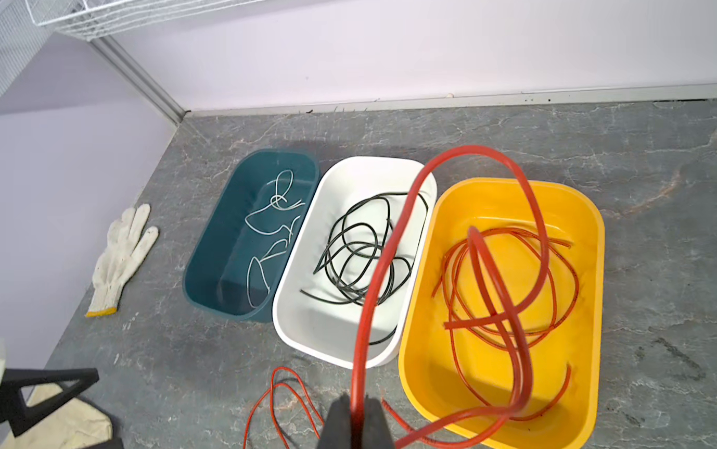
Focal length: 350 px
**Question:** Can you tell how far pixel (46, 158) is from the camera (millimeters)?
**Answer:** The depth is 636 mm.

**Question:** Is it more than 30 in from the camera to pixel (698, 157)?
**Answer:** Nope

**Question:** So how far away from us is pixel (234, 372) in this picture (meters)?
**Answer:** It's roughly 0.476 m from the lens.

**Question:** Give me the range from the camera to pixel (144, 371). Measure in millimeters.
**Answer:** About 531 mm.

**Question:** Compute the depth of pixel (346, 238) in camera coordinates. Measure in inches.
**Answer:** About 19.7 in.

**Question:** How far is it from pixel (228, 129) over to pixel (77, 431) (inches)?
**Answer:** Somewhere around 21.1 in.

